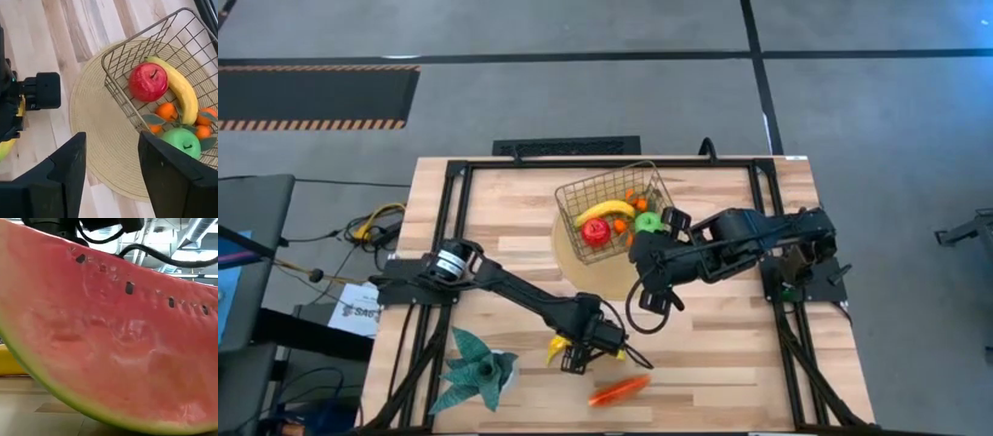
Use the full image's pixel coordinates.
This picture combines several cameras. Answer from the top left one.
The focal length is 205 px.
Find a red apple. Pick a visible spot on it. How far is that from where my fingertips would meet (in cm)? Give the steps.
Where the fingertips would meet: pixel (113, 140), depth ≈ 10.9 cm
Red apple: pixel (148, 81), depth ≈ 40.0 cm
Ahead = object depth - fingertip depth = 40.0 - 10.9 = 29.1 cm
Right of the fingertips ≈ 9.7 cm
Down from the fingertips ≈ -6.7 cm
Straight-line distance = sqrt(ahead^2 + right^2 + down^2) = sqrt(29.1^2 + 9.7^2 + (-6.7)^2) = 31.4 cm
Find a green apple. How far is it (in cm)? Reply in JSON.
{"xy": [180, 142], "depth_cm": 38.6}
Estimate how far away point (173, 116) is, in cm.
44.0
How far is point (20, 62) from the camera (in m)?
0.443
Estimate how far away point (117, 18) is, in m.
0.501
